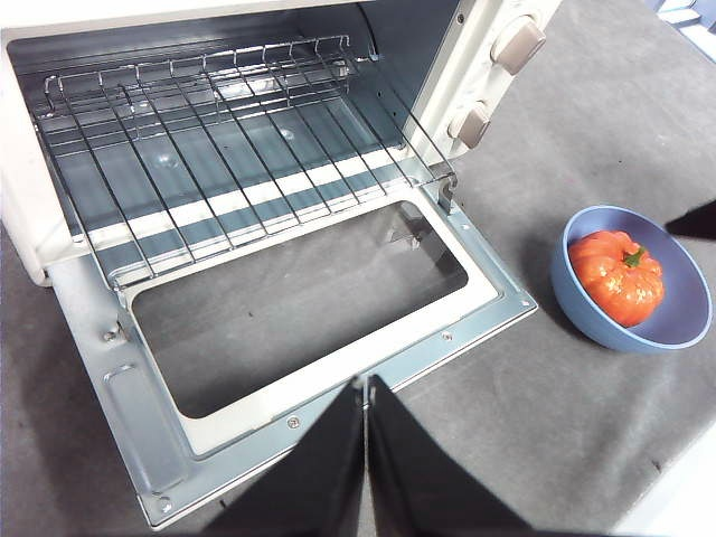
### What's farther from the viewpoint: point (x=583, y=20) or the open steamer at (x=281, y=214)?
point (x=583, y=20)

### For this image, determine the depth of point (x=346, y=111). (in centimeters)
47.7 cm

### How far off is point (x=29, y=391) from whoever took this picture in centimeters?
30.2 cm

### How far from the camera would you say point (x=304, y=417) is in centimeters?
29.5 cm

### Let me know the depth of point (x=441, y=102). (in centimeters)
39.7 cm

